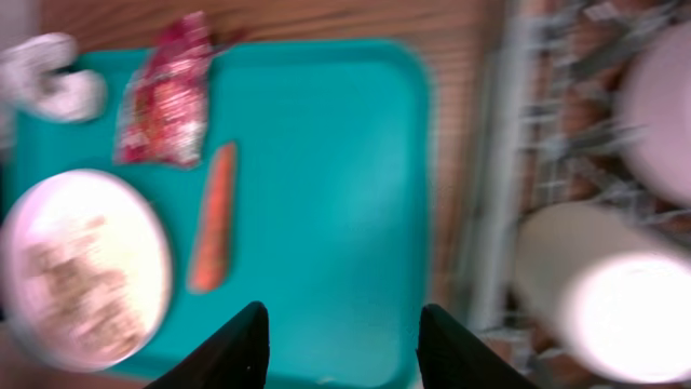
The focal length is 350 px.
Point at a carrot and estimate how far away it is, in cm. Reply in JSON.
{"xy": [213, 217], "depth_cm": 29.9}
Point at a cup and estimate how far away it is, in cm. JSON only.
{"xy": [615, 292], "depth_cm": 14.3}
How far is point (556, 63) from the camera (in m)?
0.25
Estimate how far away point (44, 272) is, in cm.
35.3
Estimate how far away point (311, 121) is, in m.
0.30
